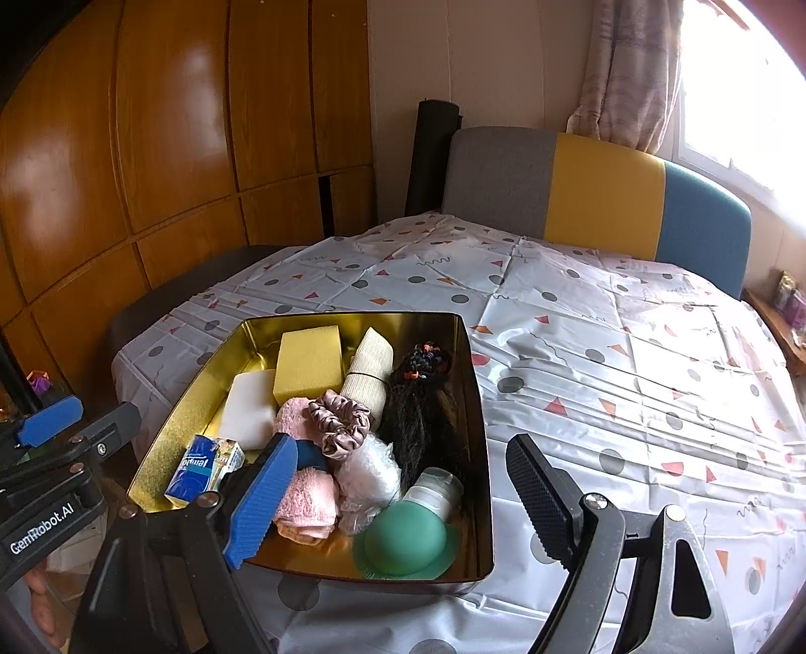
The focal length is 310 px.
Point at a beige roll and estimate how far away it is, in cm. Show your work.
Position in the image: (371, 369)
Edge pixels: (349, 372), (387, 382)
Apparent size = √((387 - 349)² + (382 - 372)²) = 39 px
Physical size ≈ 3.8 cm
Distance = focal length × physical size / apparent size = 310 × 3.8 / 39 = 30.2 cm
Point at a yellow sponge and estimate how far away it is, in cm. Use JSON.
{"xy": [309, 359], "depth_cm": 30.9}
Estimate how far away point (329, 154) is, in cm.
107.7
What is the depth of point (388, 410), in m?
0.250
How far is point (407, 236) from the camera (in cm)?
77.3
